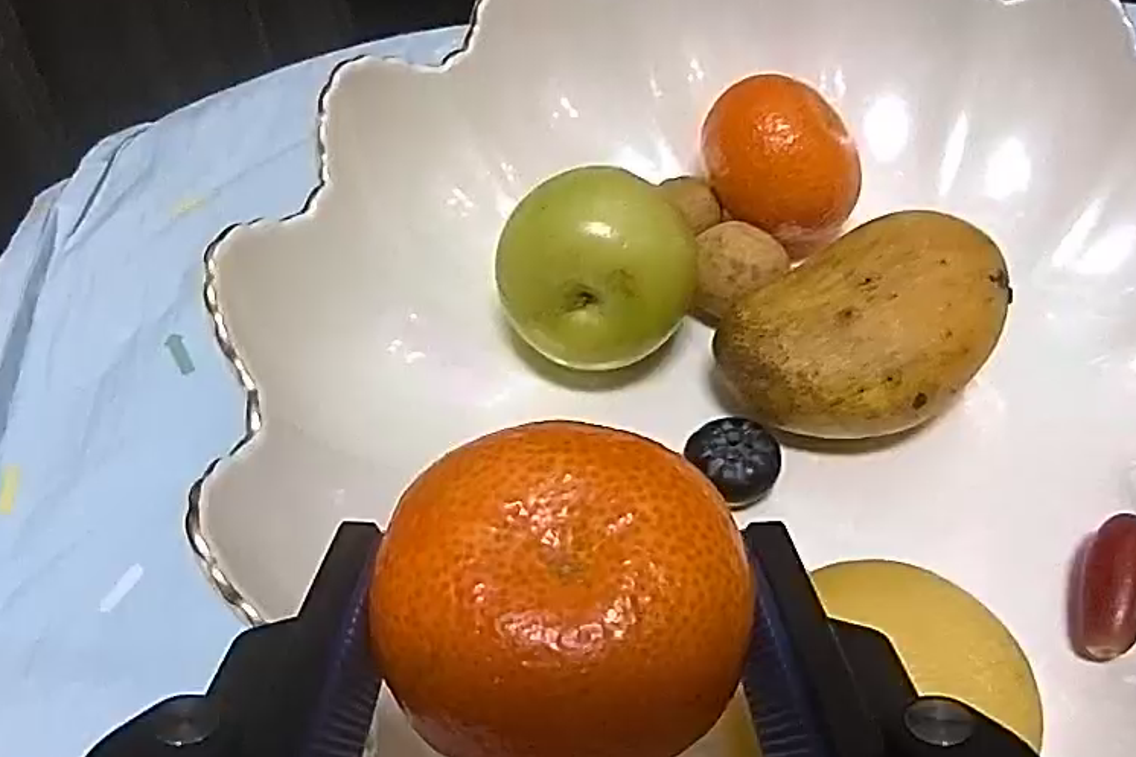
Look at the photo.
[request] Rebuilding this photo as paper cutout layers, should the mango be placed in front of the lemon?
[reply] no
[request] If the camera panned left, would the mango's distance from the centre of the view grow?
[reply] yes
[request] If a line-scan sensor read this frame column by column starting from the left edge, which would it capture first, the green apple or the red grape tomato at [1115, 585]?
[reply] the green apple
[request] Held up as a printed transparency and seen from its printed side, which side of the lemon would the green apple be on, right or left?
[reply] left
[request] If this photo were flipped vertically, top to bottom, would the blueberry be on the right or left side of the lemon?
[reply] left
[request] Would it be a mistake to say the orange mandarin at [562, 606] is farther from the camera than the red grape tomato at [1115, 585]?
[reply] yes
